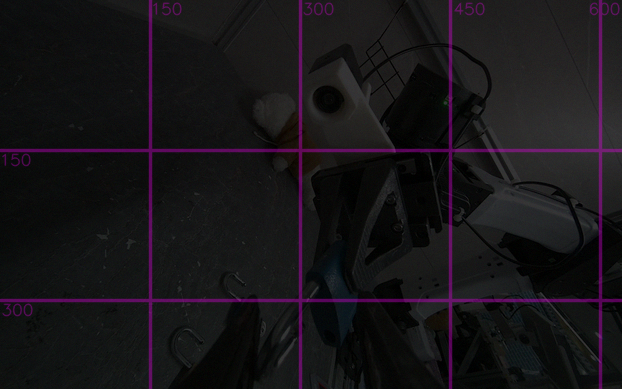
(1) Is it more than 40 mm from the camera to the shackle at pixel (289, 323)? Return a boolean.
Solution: True
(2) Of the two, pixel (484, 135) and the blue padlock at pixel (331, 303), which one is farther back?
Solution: pixel (484, 135)
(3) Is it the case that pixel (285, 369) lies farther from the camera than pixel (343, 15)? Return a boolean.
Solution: False
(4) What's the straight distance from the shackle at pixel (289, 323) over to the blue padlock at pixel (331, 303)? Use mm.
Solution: 27
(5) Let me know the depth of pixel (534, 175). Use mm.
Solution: 586
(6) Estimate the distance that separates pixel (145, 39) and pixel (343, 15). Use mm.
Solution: 474
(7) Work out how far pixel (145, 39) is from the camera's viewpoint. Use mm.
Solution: 410
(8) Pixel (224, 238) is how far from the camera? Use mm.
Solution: 342
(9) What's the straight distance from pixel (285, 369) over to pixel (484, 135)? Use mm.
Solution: 662
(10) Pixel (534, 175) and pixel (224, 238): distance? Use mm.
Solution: 784
